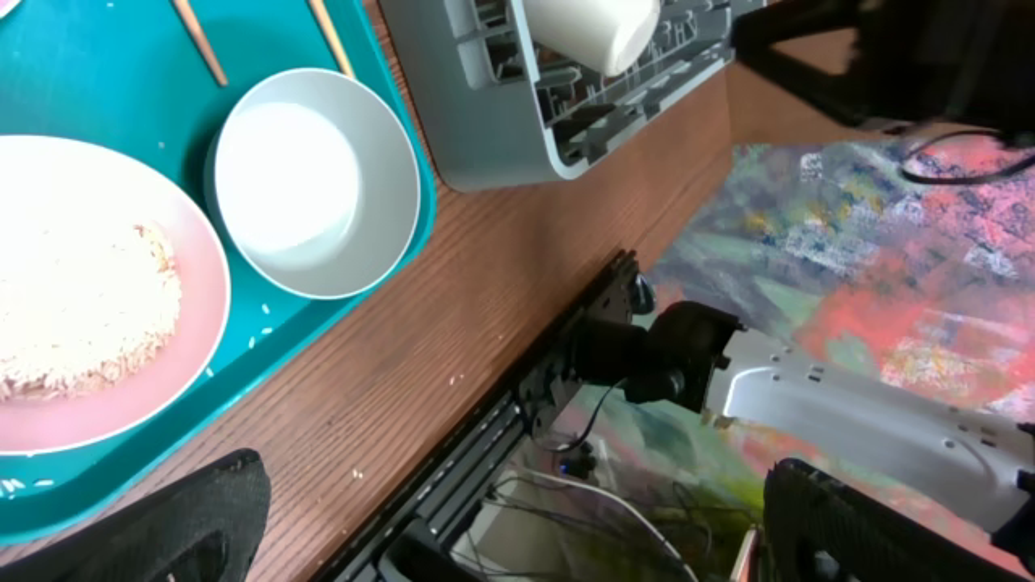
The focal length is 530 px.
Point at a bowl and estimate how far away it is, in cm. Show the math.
Pixel: (314, 175)
Opposite edges: (244, 257), (390, 111)
Span in pixels = sqrt((390 - 244)**2 + (257 - 111)**2) = 206 px
Physical span ~ 11.5 cm
Depth = focal length * physical span / span in pixels = 530 * 11.5 / 206 = 29.6 cm
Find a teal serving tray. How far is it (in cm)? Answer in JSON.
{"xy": [105, 78], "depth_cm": 23.7}
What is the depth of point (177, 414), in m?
0.274
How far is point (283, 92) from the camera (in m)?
0.276
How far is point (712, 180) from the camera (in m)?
0.811
